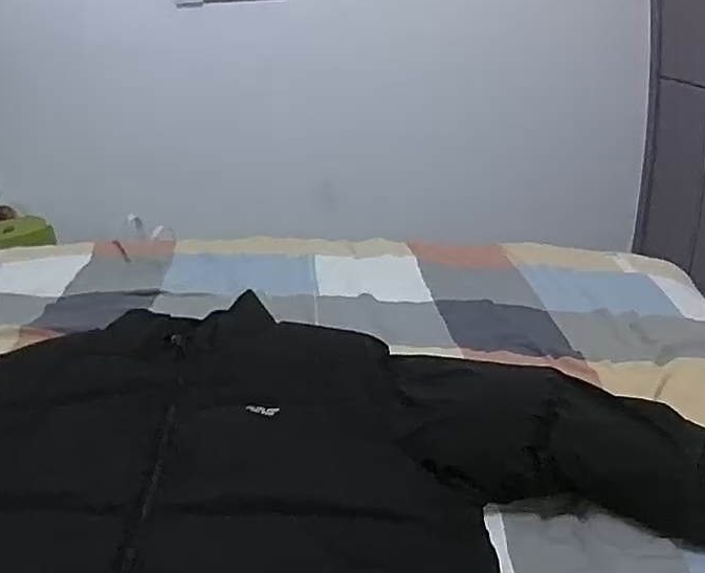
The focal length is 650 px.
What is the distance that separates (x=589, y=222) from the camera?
2.191 m

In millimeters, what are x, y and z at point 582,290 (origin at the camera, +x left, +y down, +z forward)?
(-385, -4, 1026)

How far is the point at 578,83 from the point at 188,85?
127.5 centimetres

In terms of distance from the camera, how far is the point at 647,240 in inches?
83.61

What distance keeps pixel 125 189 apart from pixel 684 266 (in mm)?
1842

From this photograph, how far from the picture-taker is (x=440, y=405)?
616mm

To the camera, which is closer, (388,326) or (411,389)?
(411,389)

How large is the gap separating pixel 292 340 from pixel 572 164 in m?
1.688

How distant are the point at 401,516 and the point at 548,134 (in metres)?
1.826

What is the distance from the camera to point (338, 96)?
2000 mm

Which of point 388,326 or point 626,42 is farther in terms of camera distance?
point 626,42

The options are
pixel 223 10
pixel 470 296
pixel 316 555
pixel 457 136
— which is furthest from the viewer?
pixel 457 136

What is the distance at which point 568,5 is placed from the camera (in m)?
1.909

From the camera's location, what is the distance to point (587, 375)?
791mm

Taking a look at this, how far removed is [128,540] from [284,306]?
20.85 inches

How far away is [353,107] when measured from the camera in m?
2.017

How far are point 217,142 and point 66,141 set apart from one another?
1.681 feet

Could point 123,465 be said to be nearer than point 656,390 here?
Yes

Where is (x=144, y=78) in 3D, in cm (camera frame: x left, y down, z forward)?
(63.2, -69.0, 192.9)

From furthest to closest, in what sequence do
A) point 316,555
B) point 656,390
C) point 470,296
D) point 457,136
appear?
1. point 457,136
2. point 470,296
3. point 656,390
4. point 316,555

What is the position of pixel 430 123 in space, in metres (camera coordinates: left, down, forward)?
(-0.265, -0.529, 2.047)

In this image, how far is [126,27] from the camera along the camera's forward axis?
1.861 m

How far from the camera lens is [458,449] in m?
0.565
